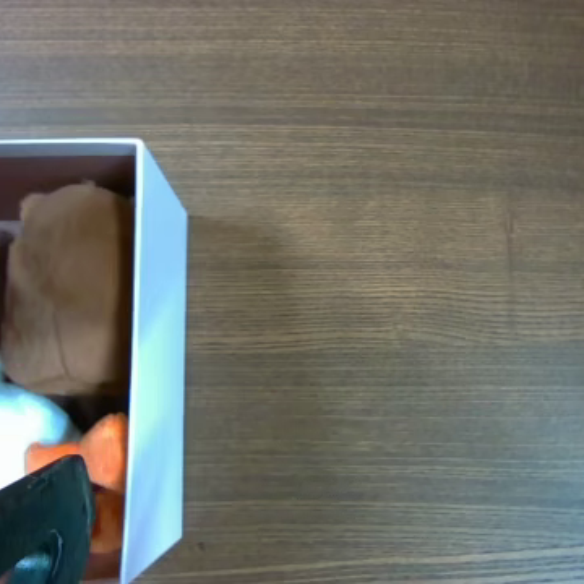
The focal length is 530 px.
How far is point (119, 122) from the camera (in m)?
0.342
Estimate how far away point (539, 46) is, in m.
0.382
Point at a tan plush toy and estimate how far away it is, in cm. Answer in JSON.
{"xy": [67, 289], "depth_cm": 23.4}
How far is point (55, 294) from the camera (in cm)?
23.2
